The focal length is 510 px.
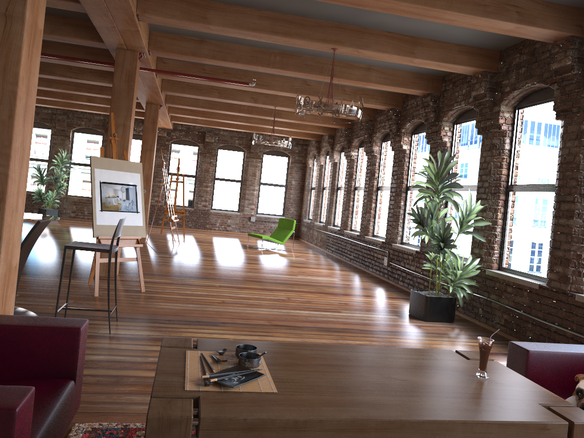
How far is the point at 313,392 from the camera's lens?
6.54 ft

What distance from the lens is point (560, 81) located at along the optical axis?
16.5ft

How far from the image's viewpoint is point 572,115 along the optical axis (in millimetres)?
4995

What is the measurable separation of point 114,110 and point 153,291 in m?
2.50

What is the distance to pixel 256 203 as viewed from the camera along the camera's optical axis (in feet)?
54.2

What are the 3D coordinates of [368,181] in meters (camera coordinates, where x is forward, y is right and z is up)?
(10.61, 1.61, 0.31)

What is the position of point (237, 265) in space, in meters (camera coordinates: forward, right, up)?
(9.18, -0.99, -1.27)

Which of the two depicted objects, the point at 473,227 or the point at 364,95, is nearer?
the point at 473,227

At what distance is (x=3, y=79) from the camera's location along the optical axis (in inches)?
98.7

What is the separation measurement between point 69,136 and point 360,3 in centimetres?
1303

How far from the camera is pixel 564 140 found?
5070 millimetres

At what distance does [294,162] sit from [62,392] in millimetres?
14650

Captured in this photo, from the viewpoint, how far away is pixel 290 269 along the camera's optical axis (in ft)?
30.7

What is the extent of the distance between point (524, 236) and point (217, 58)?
458cm

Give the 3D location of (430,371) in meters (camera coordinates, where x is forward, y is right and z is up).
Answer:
(2.40, 0.66, -0.84)

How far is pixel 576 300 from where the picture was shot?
15.4 feet

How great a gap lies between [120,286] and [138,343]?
235 cm

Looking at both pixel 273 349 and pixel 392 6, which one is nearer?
pixel 273 349

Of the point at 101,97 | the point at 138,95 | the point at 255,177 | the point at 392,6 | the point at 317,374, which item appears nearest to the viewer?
the point at 317,374

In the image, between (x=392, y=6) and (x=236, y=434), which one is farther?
(x=392, y=6)

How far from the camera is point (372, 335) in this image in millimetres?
5139

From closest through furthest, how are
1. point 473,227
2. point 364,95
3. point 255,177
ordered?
1. point 473,227
2. point 364,95
3. point 255,177

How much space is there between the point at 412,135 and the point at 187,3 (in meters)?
4.94
